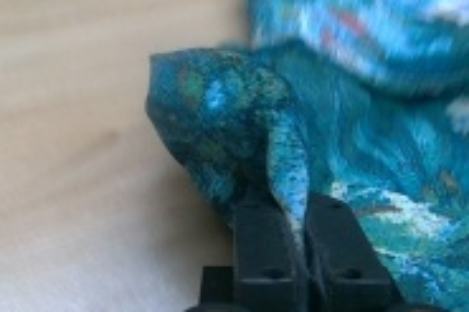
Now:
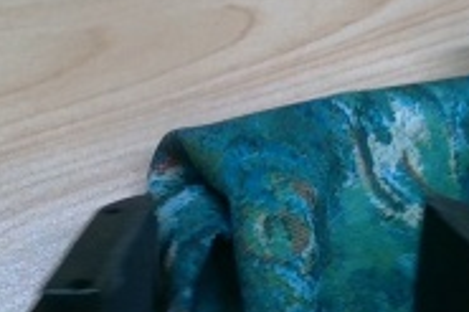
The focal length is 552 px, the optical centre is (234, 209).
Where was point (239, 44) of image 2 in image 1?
out of view
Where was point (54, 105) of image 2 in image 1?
out of view
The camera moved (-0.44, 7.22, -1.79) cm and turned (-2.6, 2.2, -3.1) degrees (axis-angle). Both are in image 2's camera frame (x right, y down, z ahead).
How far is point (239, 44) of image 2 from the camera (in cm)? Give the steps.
Match in image 1: out of view, so can't triangulate
Depth by eye ~ 14.9 cm
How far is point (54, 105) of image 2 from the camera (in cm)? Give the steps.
Match in image 1: out of view, so can't triangulate
Depth by eye ~ 12.9 cm
